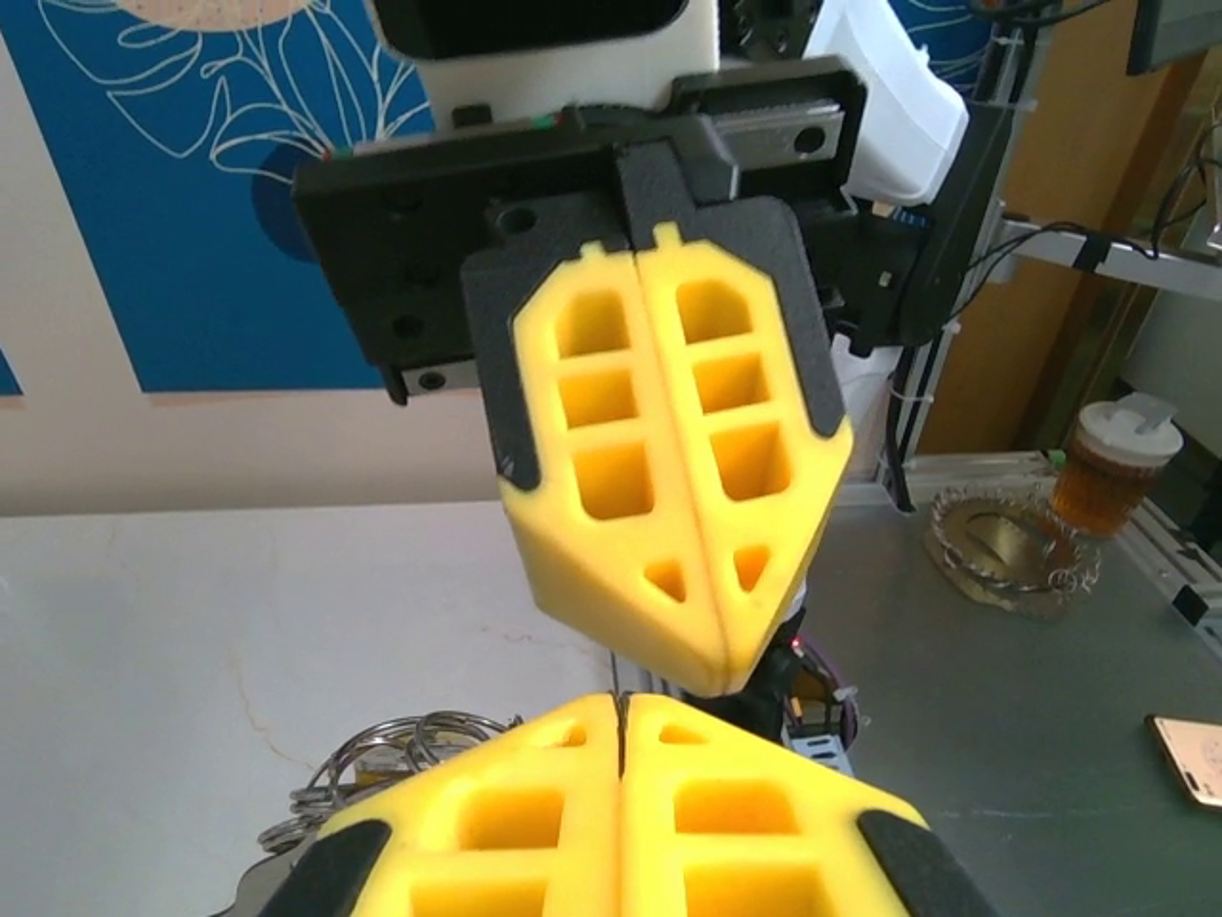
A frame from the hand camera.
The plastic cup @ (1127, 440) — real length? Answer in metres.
I'd say 0.147 metres.
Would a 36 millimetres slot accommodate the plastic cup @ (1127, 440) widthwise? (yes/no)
No.
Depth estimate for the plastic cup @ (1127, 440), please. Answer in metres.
0.725 metres or so.
